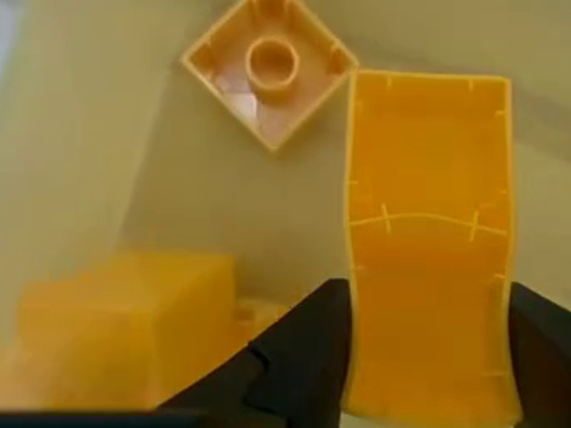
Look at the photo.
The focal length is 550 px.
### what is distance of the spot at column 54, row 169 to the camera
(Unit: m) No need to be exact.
About 0.16 m

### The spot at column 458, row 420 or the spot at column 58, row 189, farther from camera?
The spot at column 58, row 189

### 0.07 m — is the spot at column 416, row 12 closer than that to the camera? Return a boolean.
False

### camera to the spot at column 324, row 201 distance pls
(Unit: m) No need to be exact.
About 0.16 m

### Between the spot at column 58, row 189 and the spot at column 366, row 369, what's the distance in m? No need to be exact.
About 0.11 m

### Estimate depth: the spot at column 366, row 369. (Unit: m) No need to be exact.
About 0.09 m

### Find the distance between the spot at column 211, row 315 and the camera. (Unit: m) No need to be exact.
About 0.13 m

